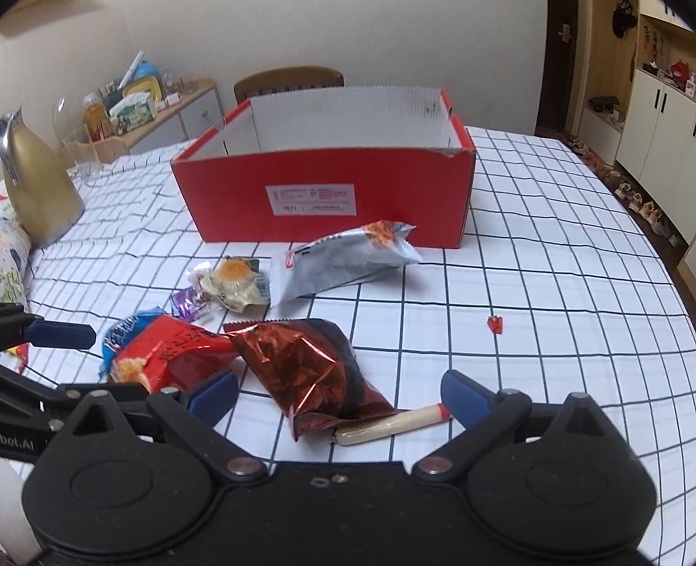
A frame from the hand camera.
1. Which sits in front relative to the camera, the spot at pixel (448, 353) or the spot at pixel (136, 148)?
The spot at pixel (448, 353)
2. Of the spot at pixel (231, 340) and the spot at pixel (92, 356), which one is farther from the camera?
The spot at pixel (92, 356)
3. Looking at this photo, what's the depth of the spot at pixel (439, 173)?
23.5 cm
4. Can you tell how far the spot at pixel (477, 447) is from the camera?
6.2 cm
5. Straight-line distance, the spot at pixel (446, 225) to the spot at pixel (231, 340)?
20.5 cm
6. distance from the spot at pixel (439, 173) to the spot at pixel (136, 148)?
80.4 cm
7. Report the depth value at the spot at pixel (446, 225).
27.7 cm
